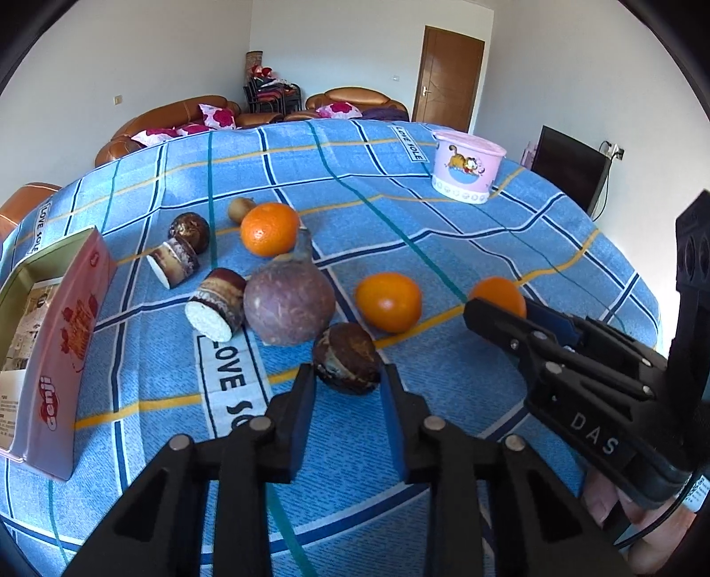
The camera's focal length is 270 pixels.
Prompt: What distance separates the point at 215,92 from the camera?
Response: ~92.8 inches

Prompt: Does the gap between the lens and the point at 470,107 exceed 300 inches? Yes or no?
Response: No

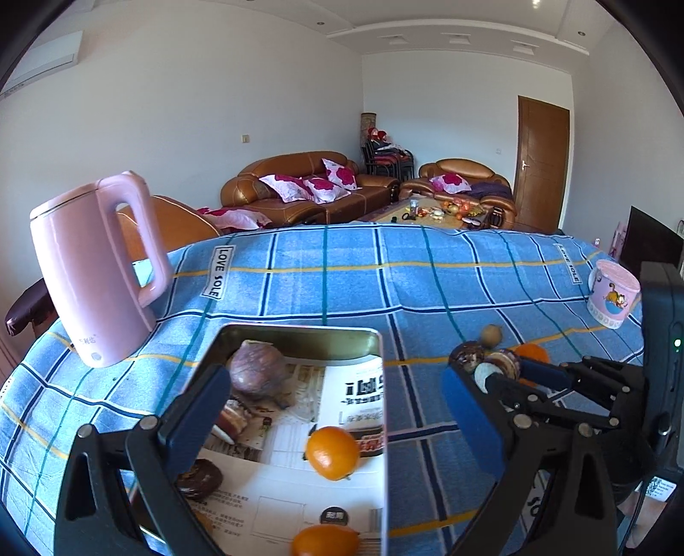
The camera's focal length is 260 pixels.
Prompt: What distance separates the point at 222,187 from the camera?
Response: ~88.3 inches

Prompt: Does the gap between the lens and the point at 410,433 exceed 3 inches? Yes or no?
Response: Yes

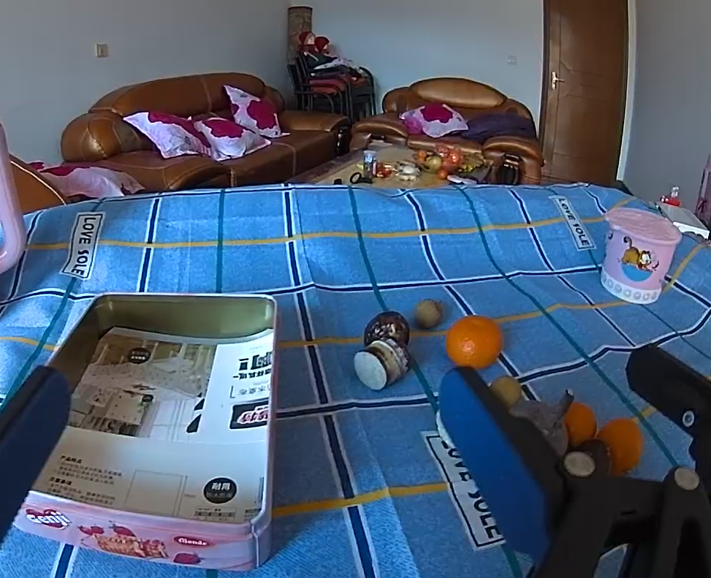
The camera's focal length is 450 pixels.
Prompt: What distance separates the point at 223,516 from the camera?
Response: ~8.5 inches

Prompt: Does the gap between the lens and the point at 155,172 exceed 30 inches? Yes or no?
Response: Yes

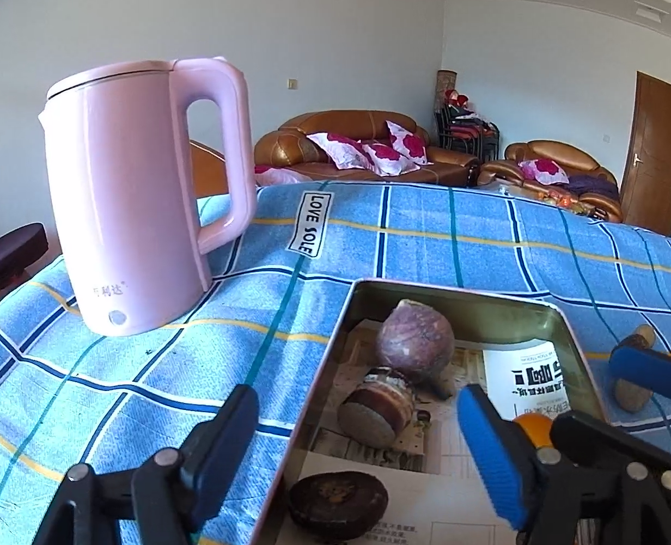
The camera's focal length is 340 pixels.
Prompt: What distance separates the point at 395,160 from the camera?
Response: ~96.5 inches

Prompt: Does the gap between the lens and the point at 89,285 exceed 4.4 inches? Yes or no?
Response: Yes

